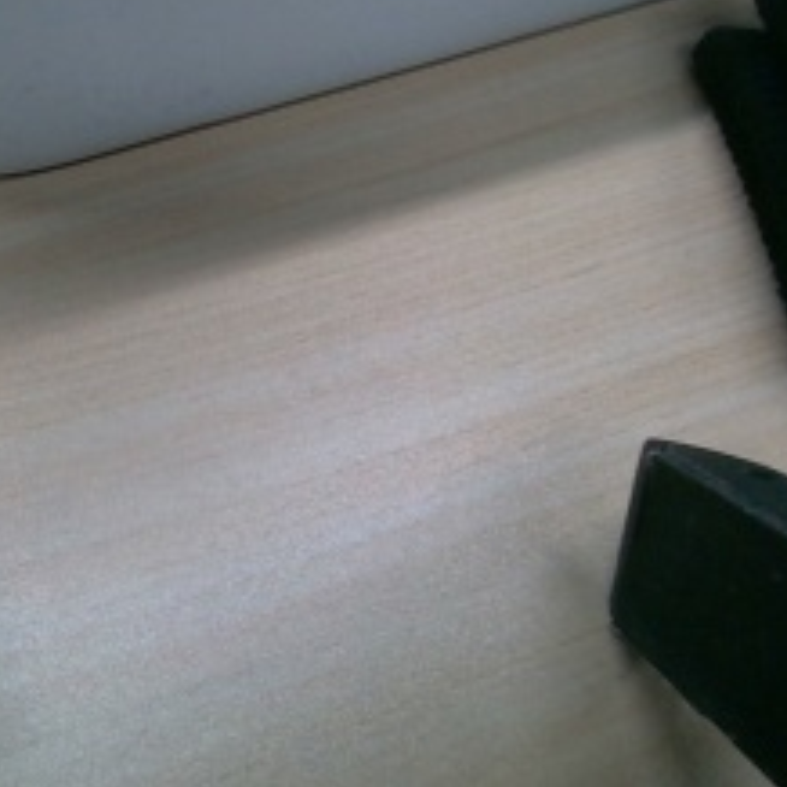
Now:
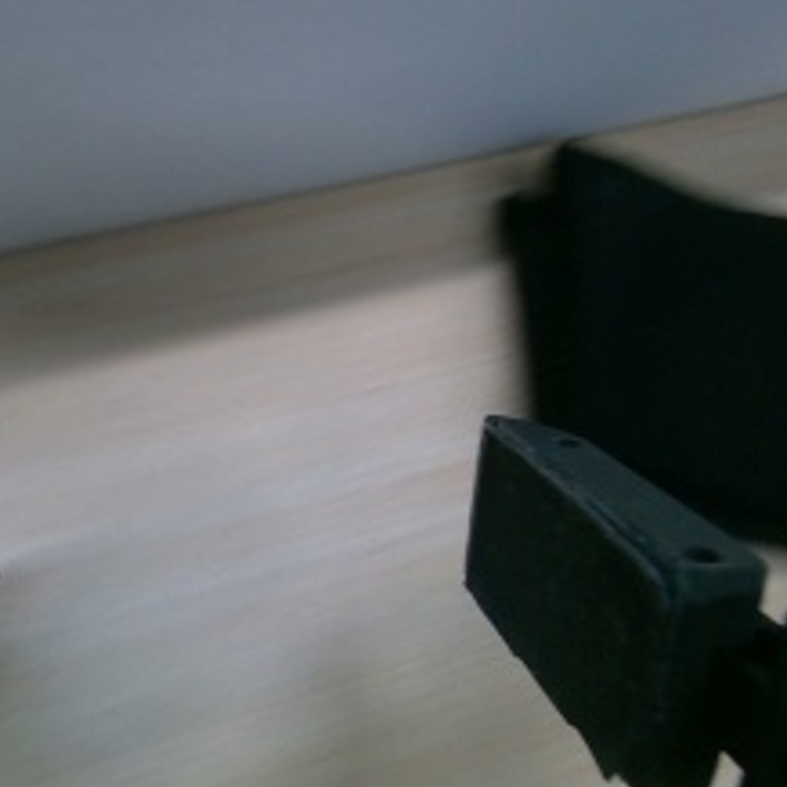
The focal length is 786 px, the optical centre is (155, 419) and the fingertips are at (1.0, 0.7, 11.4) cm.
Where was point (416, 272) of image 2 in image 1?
[608, 133]
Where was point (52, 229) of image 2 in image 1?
[174, 112]
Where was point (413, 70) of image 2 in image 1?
out of view
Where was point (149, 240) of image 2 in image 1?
[282, 124]
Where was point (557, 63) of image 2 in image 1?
out of view
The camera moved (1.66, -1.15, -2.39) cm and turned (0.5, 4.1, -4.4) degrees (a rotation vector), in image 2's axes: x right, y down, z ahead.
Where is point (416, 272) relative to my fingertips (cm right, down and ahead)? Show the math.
Same point in image 1: (608, 133)
Lens distortion: small
Corrected for the turn = (608, 133) rotated by (-0.5, -4.1, 4.4) degrees = (554, 183)
Shift in x = 554 - 416 = 138 px
Pixels from centre = 554 - 155 = 399 px
Depth = (focal length · move right - pixels from centre · move ahead) / shift = (786 · 1.66 - 399 · (-2.39)) / 138 = (1304.76 - (-953.61)) / 138 = 2258.37 / 138 = 16.4 cm
Right of the camera = (x - centre x) · depth / focal length = (416 - 155) · 16.4 / 786 = 5.4 cm
Down from the camera = (y - centre y) · depth / focal length = (272 - 419) · 16.4 / 786 = -3.1 cm
Offset = (right, down, depth) - fingertips = (5.4, -3.1, 16.4) - (1.0, 0.7, 11.4) = (4.4, -3.8, 5.0) cm
Between the fingers? no
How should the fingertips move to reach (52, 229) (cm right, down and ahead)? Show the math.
Same point in image 1: (174, 112)
Lens distortion: small
Corrected for the turn = (174, 112) rotated by (-0.5, -4.1, 4.4) degrees = (141, 120)
Shift in y = 120 - 229 = -109 px
Pixels from centre = 120 - 419 = -299 px
Depth = (focal length · move down - pixels from centre · move ahead) / shift = (786 · (-1.15) - (-299) · (-2.39)) / (-109) = (-903.9 - 714.61) / (-109) = -1618.51 / (-109) = 14.8 cm
Right of the camera = (x - centre x) · depth / focal length = (52 - 155) · 14.8 / 786 = -1.9 cm
Down from the camera = (y - centre y) · depth / focal length = (229 - 419) · 14.8 / 786 = -3.6 cm
Offset = (right, down, depth) - fingertips = (-1.9, -3.6, 14.8) - (1.0, 0.7, 11.4) = (-2.9, -4.3, 3.4) cm
Between the fingers? no
